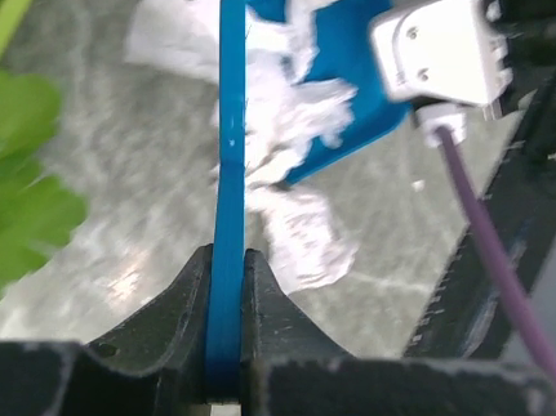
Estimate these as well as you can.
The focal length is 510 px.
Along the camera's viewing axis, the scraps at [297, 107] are 344 mm out.
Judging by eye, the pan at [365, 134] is 369 mm from the camera.
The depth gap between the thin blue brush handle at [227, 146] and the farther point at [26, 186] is 79 mm.
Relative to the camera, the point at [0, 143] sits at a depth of 200 mm.
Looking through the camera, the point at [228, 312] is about 95 mm away.
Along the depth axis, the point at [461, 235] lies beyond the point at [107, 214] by 148 mm.
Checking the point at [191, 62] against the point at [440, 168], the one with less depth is the point at [191, 62].
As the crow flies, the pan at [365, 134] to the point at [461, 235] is 157 mm.
